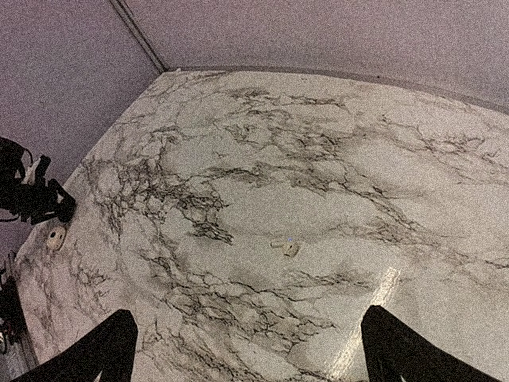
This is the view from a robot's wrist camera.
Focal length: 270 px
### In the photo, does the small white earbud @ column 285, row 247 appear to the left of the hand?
No

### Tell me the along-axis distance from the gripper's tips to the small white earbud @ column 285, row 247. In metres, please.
0.166m

